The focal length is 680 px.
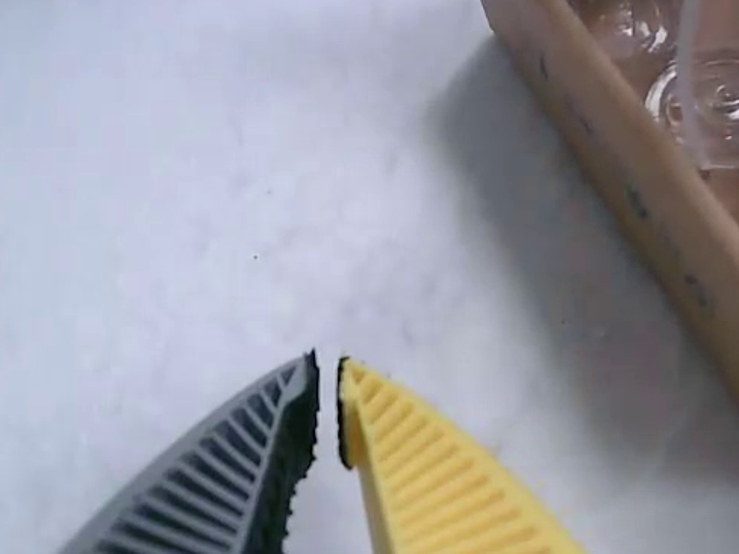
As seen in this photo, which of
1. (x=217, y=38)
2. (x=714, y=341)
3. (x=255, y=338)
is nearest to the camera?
(x=714, y=341)

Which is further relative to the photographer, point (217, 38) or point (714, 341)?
point (217, 38)

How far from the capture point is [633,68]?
0.591 feet

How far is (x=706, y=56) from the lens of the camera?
0.18 metres

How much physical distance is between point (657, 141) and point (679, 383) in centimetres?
5.5

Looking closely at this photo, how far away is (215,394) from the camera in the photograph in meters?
0.19

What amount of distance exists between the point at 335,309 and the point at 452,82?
79mm

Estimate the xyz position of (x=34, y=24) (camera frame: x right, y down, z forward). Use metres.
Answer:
(-0.160, -0.120, 0.327)

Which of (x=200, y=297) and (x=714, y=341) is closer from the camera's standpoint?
(x=714, y=341)

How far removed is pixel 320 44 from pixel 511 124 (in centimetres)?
8.3

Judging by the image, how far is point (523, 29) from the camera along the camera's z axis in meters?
0.17

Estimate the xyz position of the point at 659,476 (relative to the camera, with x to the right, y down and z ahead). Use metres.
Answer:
(0.060, 0.041, 0.142)

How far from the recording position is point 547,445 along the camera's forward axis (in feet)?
0.50

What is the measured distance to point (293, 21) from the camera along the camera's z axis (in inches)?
9.88

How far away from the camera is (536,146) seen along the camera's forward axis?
7.35 inches

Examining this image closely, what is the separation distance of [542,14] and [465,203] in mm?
54

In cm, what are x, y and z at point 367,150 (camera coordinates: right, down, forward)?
(-0.1, -3.9, 21.0)

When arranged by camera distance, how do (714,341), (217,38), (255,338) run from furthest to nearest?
(217,38), (255,338), (714,341)

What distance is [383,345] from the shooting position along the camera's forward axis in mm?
180

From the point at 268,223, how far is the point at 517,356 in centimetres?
9.1

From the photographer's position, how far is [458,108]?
0.666 feet

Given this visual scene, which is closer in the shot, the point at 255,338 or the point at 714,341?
the point at 714,341

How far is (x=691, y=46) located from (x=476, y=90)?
5.8cm
